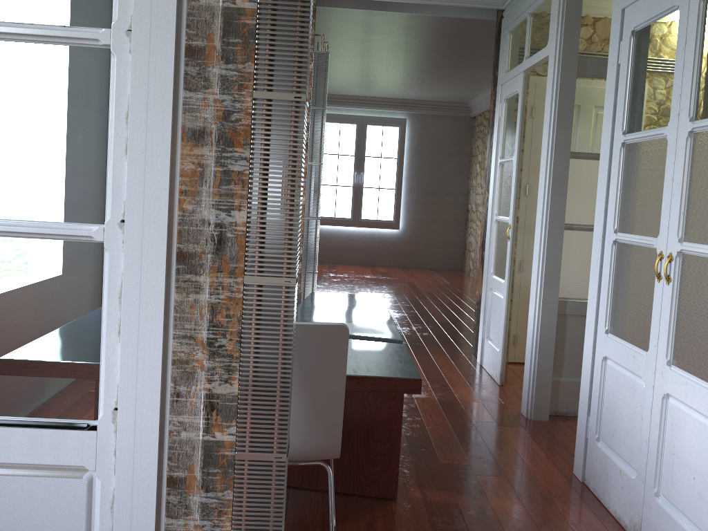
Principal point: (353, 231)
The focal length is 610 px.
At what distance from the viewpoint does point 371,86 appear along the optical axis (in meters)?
9.71

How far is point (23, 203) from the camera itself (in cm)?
137

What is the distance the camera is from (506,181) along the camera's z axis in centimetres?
447

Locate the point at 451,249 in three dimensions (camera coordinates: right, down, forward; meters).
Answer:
(1.79, 0.34, 11.17)

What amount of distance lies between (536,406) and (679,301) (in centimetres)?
166

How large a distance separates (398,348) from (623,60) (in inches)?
63.4

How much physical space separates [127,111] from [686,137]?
1894 mm

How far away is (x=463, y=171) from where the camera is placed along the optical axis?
11084mm

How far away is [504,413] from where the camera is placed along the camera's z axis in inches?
147

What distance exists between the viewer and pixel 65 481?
1.40 m

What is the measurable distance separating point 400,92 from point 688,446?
8.60 metres

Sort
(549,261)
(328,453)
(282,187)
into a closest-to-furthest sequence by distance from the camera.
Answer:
(282,187) → (328,453) → (549,261)

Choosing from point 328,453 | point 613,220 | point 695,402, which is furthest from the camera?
point 613,220

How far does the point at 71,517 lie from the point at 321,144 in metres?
3.29

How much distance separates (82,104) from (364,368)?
132 centimetres

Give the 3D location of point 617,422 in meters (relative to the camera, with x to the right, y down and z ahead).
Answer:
(1.12, 0.81, 2.60)

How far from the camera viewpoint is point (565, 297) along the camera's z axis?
3734 millimetres

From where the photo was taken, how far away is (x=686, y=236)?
2186 mm

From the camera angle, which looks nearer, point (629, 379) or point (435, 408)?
point (629, 379)

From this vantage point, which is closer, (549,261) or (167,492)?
(167,492)

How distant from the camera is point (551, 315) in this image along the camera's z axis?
3626 millimetres

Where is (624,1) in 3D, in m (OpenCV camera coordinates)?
(1.20, -1.02, 2.71)

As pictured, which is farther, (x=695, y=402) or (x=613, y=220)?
(x=613, y=220)
